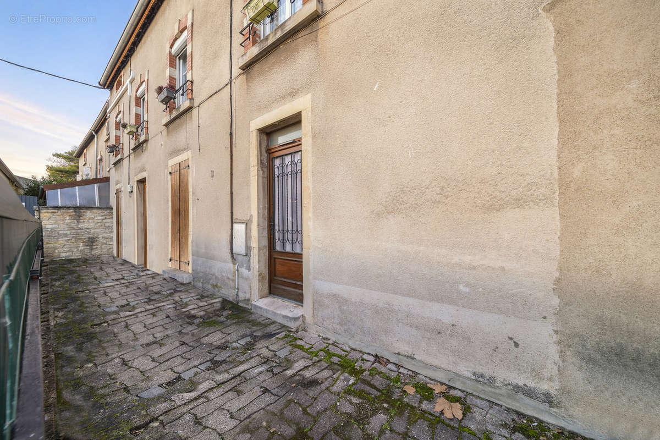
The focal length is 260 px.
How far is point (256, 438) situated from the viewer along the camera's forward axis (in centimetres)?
164

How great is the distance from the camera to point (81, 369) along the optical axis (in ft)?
7.92

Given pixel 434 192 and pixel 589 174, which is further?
pixel 434 192

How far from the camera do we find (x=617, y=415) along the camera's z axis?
152cm

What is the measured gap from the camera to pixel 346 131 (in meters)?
2.74

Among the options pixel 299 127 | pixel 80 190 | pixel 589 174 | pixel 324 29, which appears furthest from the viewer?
pixel 80 190

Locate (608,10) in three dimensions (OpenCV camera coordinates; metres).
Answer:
(1.65, -1.24, 1.54)

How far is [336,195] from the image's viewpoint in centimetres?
284

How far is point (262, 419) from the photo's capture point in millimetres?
1793

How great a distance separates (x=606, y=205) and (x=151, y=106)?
897 cm

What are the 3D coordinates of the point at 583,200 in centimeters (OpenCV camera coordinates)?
(156, -12, 160)

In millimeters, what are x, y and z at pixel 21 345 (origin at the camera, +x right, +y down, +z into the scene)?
(-1680, 685, 1422)

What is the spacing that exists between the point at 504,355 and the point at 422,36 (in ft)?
8.51

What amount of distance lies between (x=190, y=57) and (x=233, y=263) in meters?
4.36

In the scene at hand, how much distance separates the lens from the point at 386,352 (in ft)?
8.04

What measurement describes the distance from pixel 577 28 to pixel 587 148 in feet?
2.49

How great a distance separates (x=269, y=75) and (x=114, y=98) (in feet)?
34.5

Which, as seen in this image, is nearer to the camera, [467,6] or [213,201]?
[467,6]

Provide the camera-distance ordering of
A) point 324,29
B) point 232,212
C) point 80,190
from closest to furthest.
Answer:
point 324,29
point 232,212
point 80,190

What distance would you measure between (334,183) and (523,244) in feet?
5.76

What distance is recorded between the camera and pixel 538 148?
5.67ft

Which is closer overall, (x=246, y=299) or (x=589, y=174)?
(x=589, y=174)

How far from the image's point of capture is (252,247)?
152 inches
